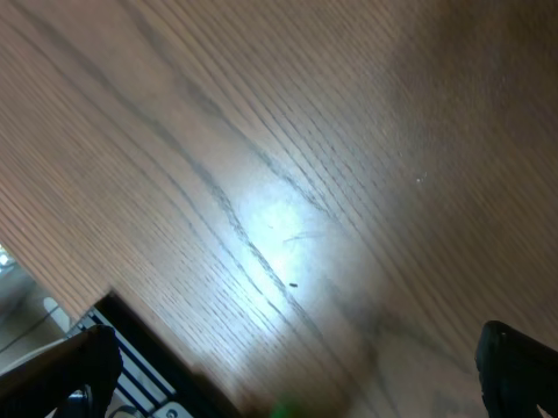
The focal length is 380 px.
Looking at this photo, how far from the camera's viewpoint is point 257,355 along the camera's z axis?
31.7 centimetres

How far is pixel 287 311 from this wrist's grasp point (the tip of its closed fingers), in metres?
0.205

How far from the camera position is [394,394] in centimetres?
29.1

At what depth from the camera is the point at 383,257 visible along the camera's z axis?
0.854 ft

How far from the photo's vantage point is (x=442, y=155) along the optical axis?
23.0 cm

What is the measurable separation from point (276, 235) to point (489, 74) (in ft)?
0.555

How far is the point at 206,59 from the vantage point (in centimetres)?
25.3

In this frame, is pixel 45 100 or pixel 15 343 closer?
pixel 45 100

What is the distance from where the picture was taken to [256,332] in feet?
1.017

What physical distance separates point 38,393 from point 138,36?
0.827 feet

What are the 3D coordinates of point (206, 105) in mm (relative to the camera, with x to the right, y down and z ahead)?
(-50, -72, 263)

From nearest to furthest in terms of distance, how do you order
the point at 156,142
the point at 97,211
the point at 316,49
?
the point at 316,49 → the point at 156,142 → the point at 97,211

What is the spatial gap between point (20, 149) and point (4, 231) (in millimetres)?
88

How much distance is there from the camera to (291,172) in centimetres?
26.1

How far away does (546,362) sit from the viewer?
69 mm

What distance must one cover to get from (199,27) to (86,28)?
88 millimetres

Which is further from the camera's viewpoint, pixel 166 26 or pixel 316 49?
pixel 166 26

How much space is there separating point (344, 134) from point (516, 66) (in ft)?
0.336

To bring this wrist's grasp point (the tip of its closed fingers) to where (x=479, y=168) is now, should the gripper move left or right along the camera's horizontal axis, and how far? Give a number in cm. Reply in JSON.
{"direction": "right", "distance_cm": 12.1}

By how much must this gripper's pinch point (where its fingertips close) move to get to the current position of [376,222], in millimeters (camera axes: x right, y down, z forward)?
(64, -25, 159)

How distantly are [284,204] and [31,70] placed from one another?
0.222 metres

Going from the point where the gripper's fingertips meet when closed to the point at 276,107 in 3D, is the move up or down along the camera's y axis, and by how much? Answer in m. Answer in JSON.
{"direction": "up", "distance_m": 0.101}

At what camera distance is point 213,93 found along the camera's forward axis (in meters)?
0.259

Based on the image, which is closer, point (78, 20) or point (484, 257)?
point (484, 257)

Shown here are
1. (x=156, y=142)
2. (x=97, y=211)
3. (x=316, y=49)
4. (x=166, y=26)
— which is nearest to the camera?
(x=316, y=49)

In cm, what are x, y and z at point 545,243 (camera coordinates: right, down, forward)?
(16.6, 2.1, 22.8)

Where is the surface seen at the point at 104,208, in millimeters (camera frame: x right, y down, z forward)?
(-144, 0, 314)
